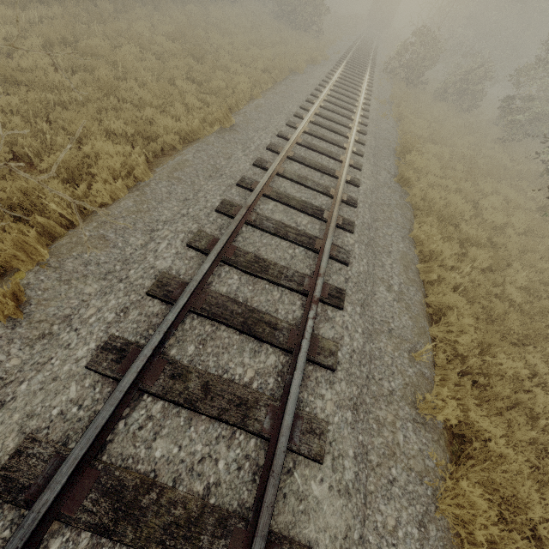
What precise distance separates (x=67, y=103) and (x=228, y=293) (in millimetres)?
6678

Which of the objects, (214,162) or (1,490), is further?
(214,162)

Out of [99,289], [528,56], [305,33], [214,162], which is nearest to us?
[99,289]

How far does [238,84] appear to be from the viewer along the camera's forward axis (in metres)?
10.0

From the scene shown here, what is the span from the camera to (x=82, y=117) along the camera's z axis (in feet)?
19.1

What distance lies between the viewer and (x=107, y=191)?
4652 millimetres

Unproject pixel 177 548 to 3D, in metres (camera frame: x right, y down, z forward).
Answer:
(-0.73, 2.04, 2.04)

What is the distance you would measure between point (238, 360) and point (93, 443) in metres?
1.45

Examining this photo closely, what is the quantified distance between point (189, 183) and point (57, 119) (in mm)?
3484

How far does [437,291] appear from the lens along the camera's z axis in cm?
527

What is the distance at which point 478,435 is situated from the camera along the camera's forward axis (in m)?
3.97

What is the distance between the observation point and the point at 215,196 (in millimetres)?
5016

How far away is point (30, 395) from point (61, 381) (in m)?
0.24

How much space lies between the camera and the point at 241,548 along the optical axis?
2.13 metres

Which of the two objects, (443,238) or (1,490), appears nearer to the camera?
(1,490)

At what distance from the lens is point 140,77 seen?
816 centimetres

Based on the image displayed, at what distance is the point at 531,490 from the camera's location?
3.22m

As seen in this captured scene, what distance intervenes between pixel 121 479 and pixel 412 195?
26.8 ft

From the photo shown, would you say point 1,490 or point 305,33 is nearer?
point 1,490

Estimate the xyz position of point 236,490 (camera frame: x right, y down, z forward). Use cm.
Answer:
(-33, 189, 240)

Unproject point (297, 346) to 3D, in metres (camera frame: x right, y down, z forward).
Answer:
(0.28, 0.89, 3.39)

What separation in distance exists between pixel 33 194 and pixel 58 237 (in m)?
1.34

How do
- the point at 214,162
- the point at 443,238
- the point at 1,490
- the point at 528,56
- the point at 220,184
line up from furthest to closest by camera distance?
the point at 528,56, the point at 443,238, the point at 214,162, the point at 220,184, the point at 1,490
